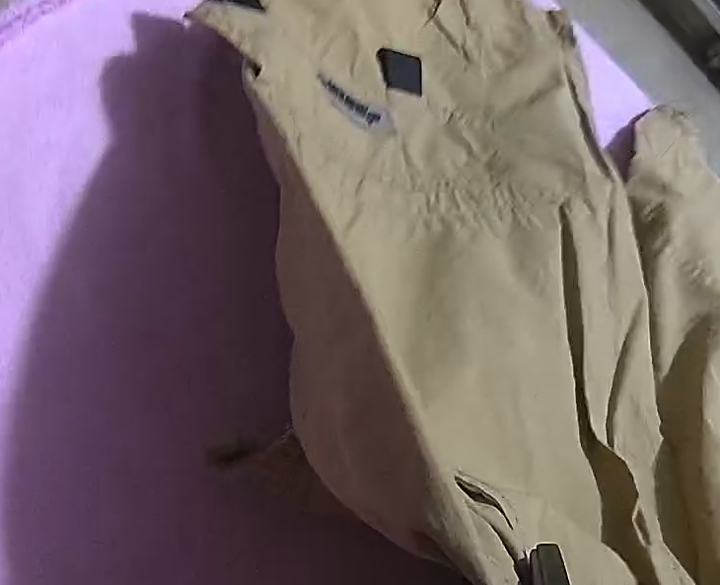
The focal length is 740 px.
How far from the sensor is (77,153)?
0.273 m

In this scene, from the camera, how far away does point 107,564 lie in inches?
8.20

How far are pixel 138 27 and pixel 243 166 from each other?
0.089m

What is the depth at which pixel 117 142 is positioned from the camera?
0.286m

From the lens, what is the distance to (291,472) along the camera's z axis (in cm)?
25.1

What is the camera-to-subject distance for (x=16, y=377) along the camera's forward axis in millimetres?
221

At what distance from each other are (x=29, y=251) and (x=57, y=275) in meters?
0.014

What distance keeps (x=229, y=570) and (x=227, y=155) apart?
17.4cm

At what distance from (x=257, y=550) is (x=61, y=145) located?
0.559ft

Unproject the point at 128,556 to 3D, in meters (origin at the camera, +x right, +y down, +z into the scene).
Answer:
(-0.076, 0.079, 0.213)

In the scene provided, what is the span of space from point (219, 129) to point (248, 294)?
0.082 metres

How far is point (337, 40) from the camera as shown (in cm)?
35.3

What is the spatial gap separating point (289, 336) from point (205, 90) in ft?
0.409

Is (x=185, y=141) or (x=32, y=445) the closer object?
(x=32, y=445)

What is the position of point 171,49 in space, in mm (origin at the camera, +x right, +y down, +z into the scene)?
(-92, -114, 325)

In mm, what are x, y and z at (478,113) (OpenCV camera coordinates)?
(64, -102, 405)

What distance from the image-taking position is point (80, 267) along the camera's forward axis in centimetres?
25.2

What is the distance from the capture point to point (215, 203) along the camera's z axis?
0.301m

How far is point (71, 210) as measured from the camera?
0.854 feet

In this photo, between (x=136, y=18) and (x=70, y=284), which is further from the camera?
(x=136, y=18)
